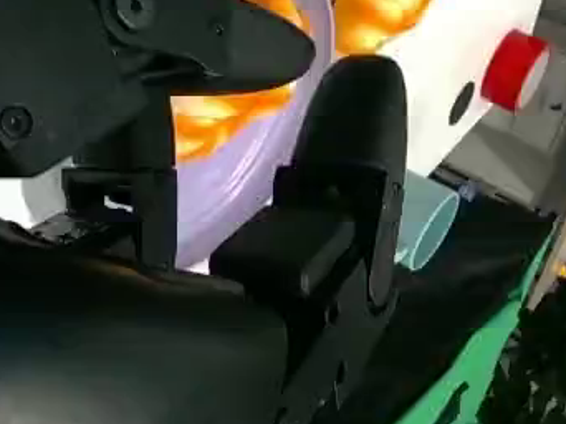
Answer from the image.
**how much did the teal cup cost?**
I can't tell the cup's price from a photo.

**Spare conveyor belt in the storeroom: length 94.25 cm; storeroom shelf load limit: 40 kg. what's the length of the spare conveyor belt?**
94.25 cm

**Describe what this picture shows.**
A black robot gripper is in front of a light purple dish, with orange items, a pale teal cup and a red cylindrical object on or near a white surface.

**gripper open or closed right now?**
The gripper is open, with a gap between its fingers.

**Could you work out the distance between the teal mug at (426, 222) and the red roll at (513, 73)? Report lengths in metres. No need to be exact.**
0.32

